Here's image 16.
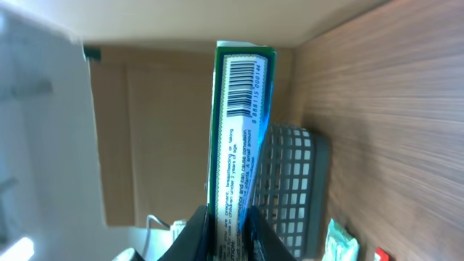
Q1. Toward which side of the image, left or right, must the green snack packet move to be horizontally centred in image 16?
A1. Left

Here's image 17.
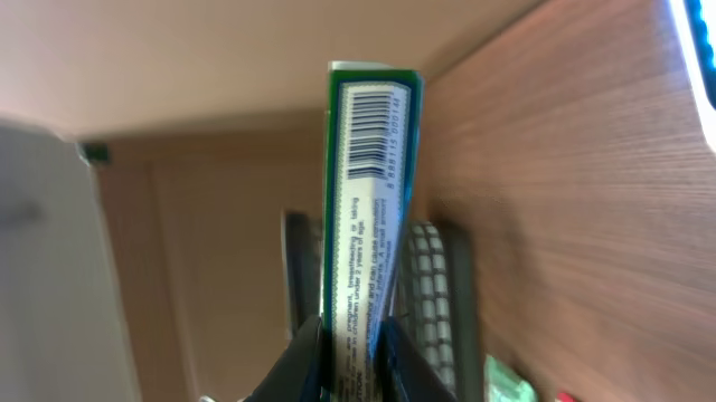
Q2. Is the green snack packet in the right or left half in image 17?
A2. Right

